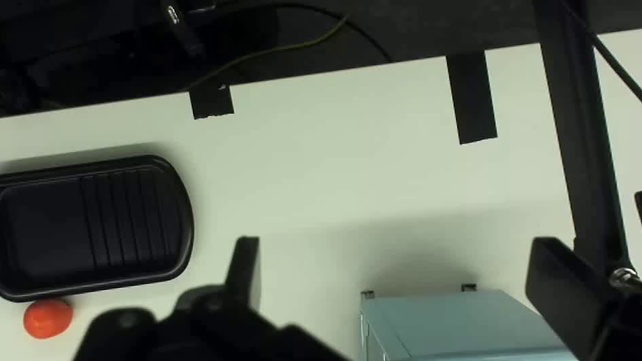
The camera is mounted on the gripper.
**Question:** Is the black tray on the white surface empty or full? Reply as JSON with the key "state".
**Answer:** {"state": "empty"}

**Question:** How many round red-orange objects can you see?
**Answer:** There is one round red-orange object.

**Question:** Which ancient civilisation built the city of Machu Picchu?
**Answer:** The Inca civilisation built Machu Picchu.

**Question:** distance camera pixel (636, 146)
**Answer:** Around 0.675 m.

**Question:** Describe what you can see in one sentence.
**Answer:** A black tray with ridges on part of its base, a small round red-orange object and a pale blue-grey box-like object sit on a white surface, with dark gripper parts at the bottom and right of the view.

**Question:** I'd like the distance from the camera to the red-orange fruit at (48, 318).
**Answer:** Looks like 0.562 m.

